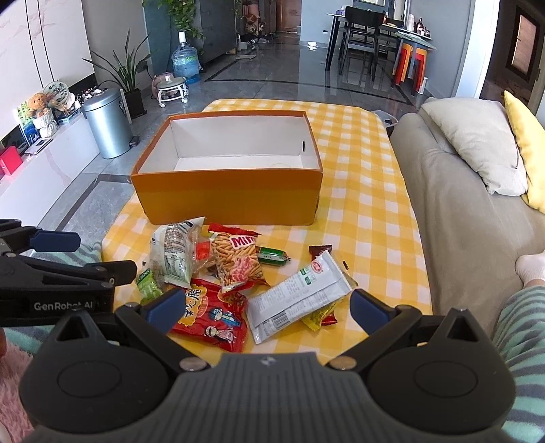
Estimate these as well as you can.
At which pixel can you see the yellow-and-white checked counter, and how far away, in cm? x=368, y=211, 45.2 cm
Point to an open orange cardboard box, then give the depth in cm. x=232, y=194, 37.9 cm
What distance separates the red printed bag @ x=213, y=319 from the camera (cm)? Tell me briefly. Looks like 30.2 cm.
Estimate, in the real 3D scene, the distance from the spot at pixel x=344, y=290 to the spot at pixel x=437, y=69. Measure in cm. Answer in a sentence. I'd say 287.0 cm.
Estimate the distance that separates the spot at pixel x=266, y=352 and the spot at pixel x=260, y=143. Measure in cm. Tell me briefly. Just about 42.0 cm.
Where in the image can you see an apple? I don't see the apple anywhere in the frame.
